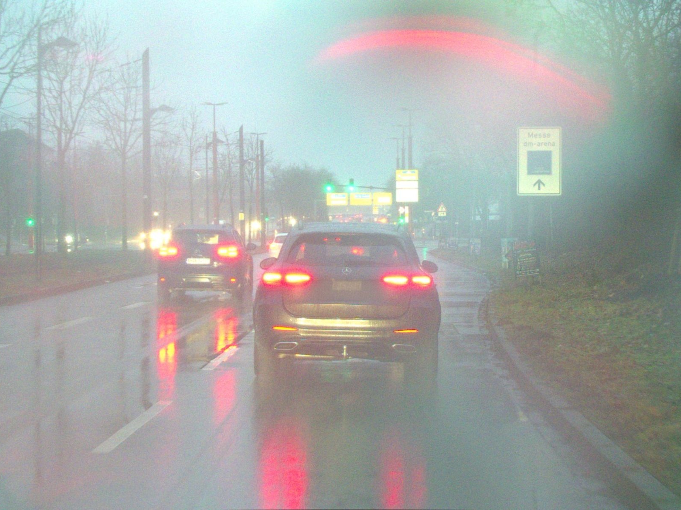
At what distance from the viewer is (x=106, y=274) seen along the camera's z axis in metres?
41.2

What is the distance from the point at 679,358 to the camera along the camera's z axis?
15633mm

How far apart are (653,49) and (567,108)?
2.50m

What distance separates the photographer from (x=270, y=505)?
13.6m

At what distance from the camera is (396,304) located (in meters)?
13.7

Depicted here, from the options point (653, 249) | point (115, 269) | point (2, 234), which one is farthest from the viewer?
point (115, 269)

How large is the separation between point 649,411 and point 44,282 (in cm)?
2513

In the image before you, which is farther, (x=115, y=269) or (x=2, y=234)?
(x=115, y=269)

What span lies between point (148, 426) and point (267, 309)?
273 cm

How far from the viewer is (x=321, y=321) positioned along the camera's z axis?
45.1 feet

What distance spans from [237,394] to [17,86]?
66.6 ft

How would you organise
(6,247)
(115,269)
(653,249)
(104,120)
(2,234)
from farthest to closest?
1. (104,120)
2. (115,269)
3. (653,249)
4. (2,234)
5. (6,247)

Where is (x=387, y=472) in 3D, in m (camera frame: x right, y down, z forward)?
(0.43, 2.01, 13.58)

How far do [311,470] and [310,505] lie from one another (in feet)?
1.05

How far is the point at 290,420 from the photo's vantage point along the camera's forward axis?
13644mm

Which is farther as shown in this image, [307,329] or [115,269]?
[115,269]

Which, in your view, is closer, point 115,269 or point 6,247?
point 6,247

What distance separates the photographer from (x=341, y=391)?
1361 centimetres

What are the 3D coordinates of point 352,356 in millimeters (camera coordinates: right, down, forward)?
(112, 947, 13618)

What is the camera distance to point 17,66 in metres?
32.0

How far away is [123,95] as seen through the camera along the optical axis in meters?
41.5

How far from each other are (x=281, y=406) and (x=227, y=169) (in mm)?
2251

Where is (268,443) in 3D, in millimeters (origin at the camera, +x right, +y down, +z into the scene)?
(-669, 1746, 13549)
